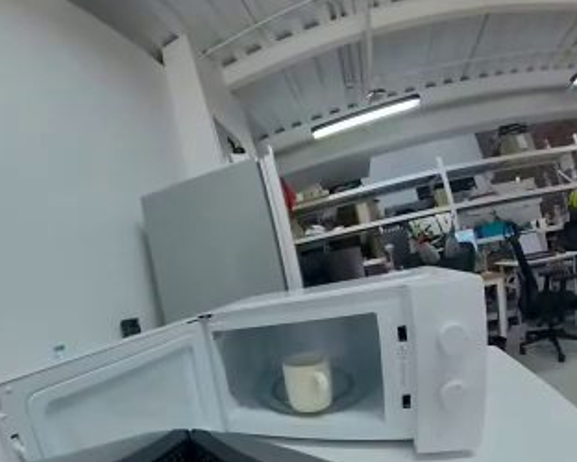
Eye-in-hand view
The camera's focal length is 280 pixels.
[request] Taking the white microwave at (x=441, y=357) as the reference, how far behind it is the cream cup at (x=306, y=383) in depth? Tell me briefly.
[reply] Just about 9.6 centimeters.
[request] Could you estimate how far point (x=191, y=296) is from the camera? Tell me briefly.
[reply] Around 92.3 centimeters.
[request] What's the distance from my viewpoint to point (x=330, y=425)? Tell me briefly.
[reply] 38.0 centimeters from the camera.
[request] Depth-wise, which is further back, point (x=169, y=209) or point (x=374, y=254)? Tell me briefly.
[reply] Point (x=374, y=254) is the more distant one.
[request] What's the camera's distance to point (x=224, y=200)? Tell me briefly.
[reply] Its depth is about 96.6 centimeters.
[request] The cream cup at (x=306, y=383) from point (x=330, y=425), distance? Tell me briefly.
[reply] About 7.8 centimeters.
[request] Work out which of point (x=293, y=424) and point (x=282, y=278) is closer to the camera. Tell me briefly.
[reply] I'd say point (x=293, y=424).
